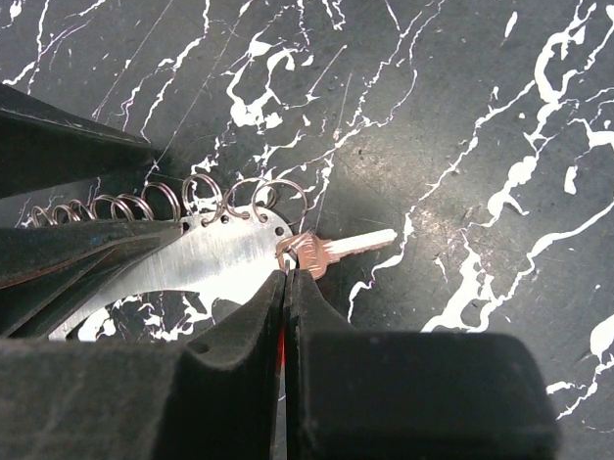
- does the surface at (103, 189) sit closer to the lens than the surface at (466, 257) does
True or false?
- false
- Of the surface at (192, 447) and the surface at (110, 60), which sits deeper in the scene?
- the surface at (110, 60)
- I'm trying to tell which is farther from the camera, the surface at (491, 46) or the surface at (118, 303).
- the surface at (118, 303)
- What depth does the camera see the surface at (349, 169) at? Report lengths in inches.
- 6.8 inches
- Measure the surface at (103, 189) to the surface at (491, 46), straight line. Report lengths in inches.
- 7.5 inches
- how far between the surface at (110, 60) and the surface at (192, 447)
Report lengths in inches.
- 8.1 inches
